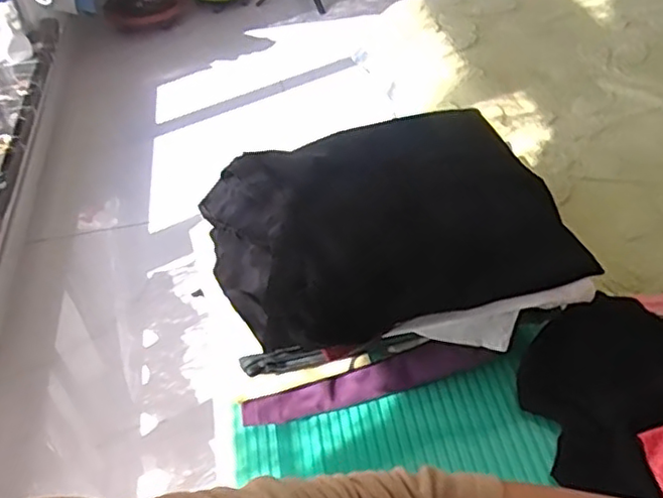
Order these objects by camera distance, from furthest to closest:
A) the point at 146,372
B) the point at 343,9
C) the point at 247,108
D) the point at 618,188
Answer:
the point at 343,9
the point at 247,108
the point at 146,372
the point at 618,188

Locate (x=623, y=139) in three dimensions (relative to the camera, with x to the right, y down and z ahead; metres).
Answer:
(0.442, -0.166, 1.010)

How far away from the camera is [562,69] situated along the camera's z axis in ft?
3.759

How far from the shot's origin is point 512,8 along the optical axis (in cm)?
127.5

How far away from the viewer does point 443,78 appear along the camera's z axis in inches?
45.70

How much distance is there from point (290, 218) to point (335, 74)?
5.220 feet

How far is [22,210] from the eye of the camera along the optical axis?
4.869 feet

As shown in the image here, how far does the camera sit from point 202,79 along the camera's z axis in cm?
202.9

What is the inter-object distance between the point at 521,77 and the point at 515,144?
220mm

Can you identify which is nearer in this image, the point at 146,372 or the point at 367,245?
the point at 367,245

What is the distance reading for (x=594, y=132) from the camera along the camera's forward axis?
3.380 ft

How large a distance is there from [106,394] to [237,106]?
976mm

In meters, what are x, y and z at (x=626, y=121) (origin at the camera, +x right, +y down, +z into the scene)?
(0.463, -0.201, 1.046)

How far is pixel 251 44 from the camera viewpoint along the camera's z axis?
2204 mm

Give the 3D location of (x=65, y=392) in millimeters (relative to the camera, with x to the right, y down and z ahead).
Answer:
(-559, 303, 1350)

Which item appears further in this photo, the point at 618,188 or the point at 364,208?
the point at 618,188

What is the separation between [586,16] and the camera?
1.258 meters

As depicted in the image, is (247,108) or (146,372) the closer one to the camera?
(146,372)

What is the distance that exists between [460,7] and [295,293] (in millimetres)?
926

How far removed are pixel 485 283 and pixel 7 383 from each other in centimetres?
111.6

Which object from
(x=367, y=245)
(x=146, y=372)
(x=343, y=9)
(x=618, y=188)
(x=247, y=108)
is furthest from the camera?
(x=343, y=9)

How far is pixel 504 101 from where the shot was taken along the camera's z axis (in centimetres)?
110.0

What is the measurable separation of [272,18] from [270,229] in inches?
72.53
